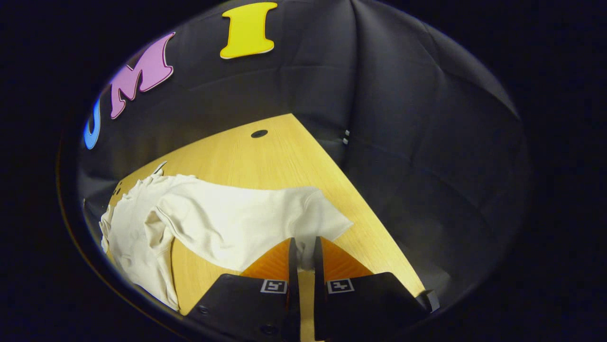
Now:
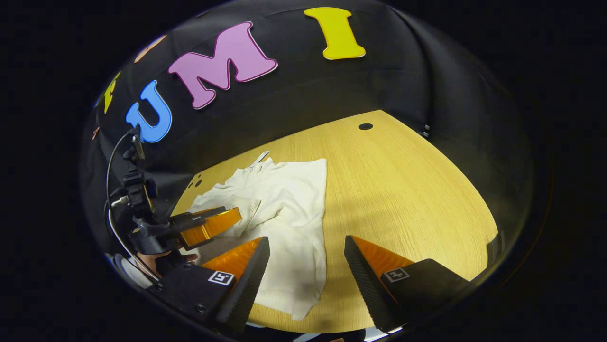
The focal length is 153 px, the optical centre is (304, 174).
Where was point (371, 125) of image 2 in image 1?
[265, 132]
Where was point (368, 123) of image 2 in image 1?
[265, 129]
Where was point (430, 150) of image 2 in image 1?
[322, 162]
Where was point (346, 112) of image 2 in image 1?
[249, 117]
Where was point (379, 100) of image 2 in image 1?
[290, 102]
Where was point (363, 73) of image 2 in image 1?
[267, 71]
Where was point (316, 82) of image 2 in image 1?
[210, 85]
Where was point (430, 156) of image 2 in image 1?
[318, 171]
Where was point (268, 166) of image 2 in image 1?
[155, 180]
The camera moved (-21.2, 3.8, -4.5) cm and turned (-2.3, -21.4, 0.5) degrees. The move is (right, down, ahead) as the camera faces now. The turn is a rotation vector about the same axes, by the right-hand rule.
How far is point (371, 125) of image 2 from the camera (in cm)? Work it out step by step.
Match in image 1: (265, 132)
Lens distortion: too large to triangulate
Depth by eye ~ 52.9 cm
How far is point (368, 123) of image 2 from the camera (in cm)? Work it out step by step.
Match in image 1: (265, 129)
Lens distortion: too large to triangulate
Depth by eye ~ 55.1 cm
